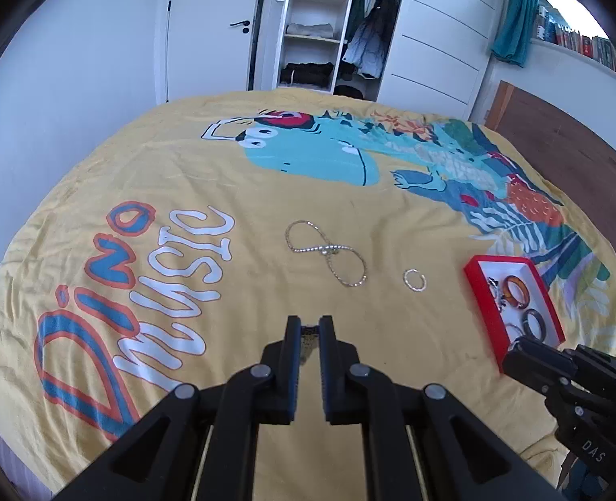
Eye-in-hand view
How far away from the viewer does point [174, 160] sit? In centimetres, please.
46.9 centimetres, roughly.

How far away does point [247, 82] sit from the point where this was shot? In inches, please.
About 61.7 inches.

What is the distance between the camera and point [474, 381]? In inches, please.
The depth is 9.4 inches.

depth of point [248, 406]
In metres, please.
Approximately 0.061 metres.

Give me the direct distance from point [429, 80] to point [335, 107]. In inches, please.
approx 35.9 inches

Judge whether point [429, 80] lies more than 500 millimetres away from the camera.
Yes

